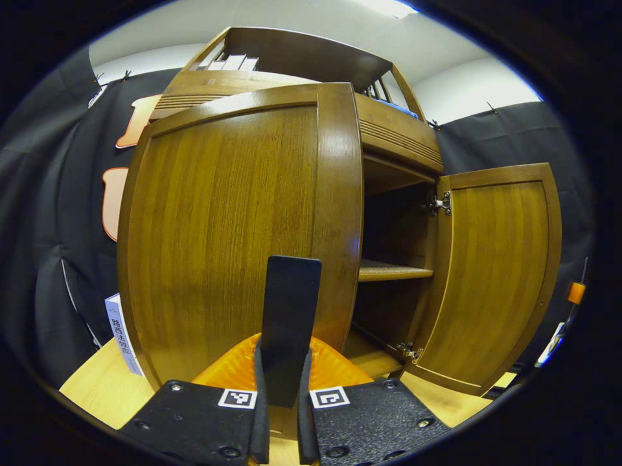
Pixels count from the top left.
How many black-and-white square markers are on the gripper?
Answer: Two markers
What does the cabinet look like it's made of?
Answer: Brown wood
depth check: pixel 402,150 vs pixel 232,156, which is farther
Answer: Pixel 402,150 is deeper.
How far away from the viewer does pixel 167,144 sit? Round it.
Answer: It's roughly 17cm from the lens.
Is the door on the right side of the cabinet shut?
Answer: No, the right-hand door is swung open.
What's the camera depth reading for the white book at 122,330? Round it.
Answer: Maybe 25cm.
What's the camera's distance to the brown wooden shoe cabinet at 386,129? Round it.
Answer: The depth is 32cm.
